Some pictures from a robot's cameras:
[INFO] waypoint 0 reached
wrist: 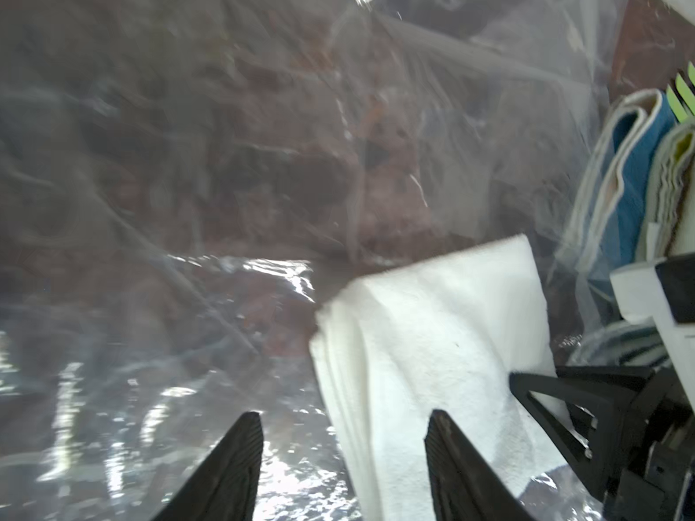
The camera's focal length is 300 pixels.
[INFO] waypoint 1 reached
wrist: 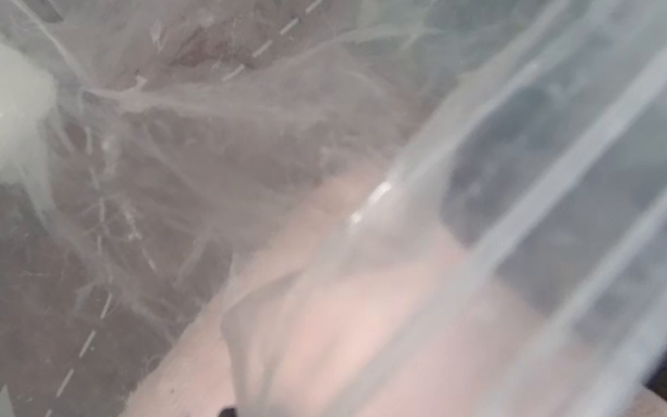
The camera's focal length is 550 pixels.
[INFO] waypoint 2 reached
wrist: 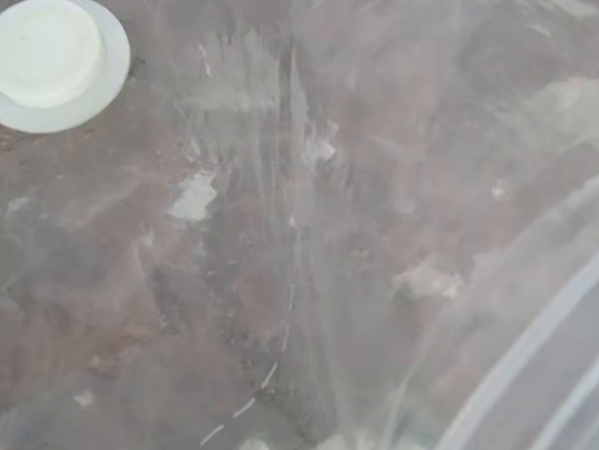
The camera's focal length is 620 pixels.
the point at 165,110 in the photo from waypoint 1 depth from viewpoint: 214 millimeters
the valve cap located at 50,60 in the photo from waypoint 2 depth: 256 millimeters
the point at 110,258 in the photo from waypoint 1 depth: 205 millimeters
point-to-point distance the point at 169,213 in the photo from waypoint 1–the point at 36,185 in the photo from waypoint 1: 51 millimeters
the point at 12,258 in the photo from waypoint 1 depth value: 195 millimeters
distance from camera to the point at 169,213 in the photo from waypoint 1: 212 millimeters
